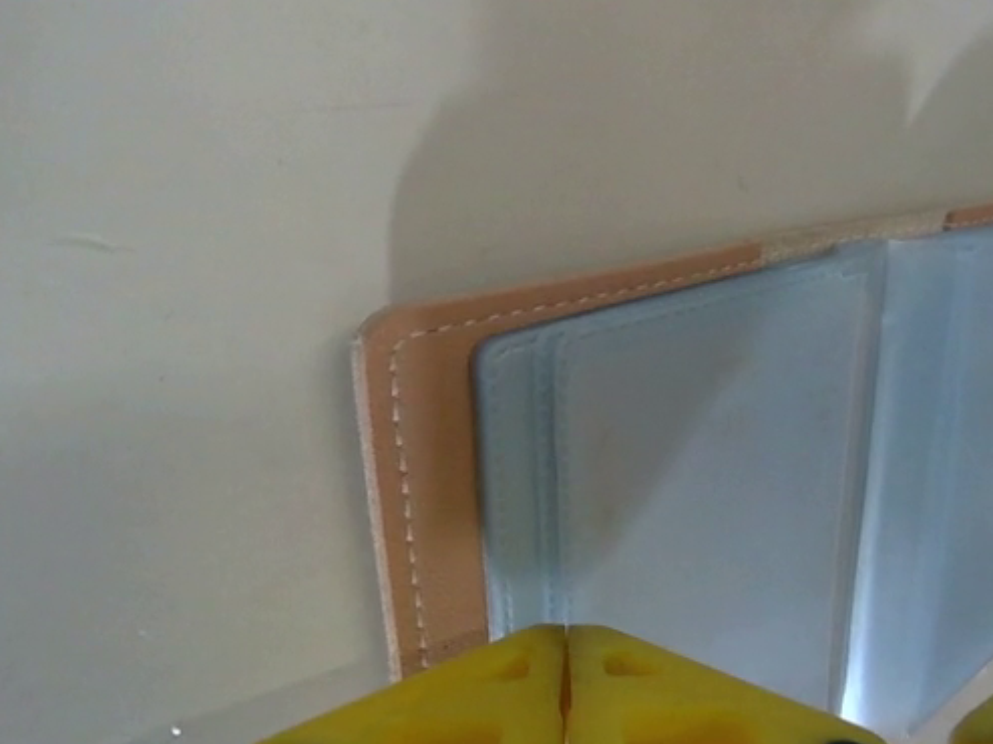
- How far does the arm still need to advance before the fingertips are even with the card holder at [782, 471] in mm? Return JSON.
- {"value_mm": 32}
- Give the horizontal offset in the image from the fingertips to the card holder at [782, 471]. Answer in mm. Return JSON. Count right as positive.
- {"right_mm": 33}
